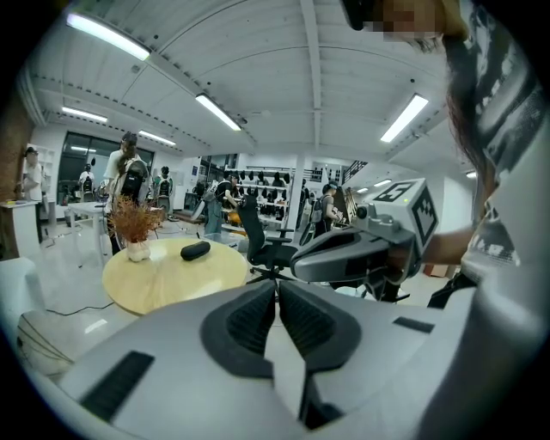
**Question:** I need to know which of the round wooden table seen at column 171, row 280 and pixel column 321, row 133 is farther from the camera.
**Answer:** pixel column 321, row 133

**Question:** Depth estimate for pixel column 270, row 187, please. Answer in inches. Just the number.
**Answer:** 127.0

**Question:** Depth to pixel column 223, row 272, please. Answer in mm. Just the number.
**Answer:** 460

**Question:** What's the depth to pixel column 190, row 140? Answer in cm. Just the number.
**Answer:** 356.5

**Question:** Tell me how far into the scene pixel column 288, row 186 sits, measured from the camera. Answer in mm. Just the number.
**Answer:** 3184

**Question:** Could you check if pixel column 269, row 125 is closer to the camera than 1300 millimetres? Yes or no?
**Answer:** no

